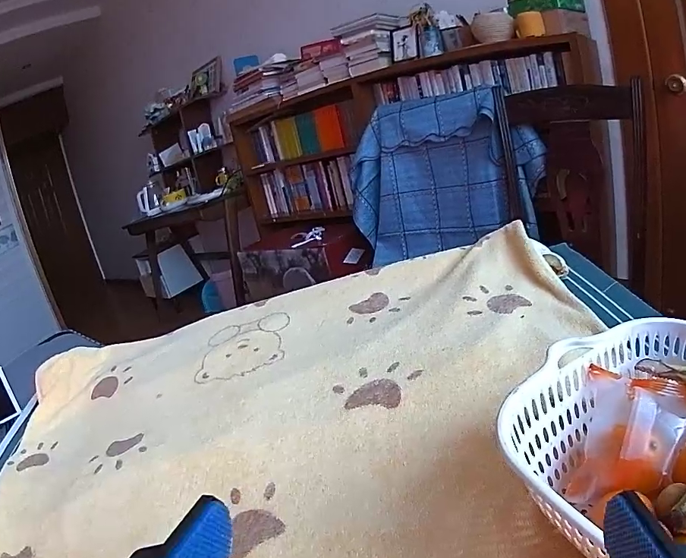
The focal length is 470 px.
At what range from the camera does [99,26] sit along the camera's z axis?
3.367 metres

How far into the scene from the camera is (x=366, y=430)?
1.065 ft

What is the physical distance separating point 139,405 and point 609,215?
4.459 feet

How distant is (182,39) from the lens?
2617mm

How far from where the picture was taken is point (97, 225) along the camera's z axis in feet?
15.697

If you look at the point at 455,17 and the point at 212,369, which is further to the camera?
the point at 455,17

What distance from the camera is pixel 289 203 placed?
2.210 m

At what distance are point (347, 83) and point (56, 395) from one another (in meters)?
1.465

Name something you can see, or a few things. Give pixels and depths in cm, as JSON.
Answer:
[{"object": "yellow paw-print towel", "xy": [308, 441], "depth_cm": 33.1}, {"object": "white perforated basket", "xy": [543, 395], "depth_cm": 22.7}]

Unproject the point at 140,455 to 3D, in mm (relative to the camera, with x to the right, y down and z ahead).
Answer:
(-178, 140, 353)

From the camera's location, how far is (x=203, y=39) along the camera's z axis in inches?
97.37

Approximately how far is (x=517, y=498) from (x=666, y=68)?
4.827 ft

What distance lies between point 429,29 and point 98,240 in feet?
15.349

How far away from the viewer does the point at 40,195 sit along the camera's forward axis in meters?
4.572

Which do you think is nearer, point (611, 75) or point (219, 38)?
point (611, 75)

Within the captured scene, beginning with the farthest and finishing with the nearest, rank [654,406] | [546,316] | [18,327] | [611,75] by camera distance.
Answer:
[18,327], [611,75], [546,316], [654,406]

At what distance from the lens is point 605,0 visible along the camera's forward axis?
1130 mm

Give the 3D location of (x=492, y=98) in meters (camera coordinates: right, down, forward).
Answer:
(0.383, -0.507, 1.165)
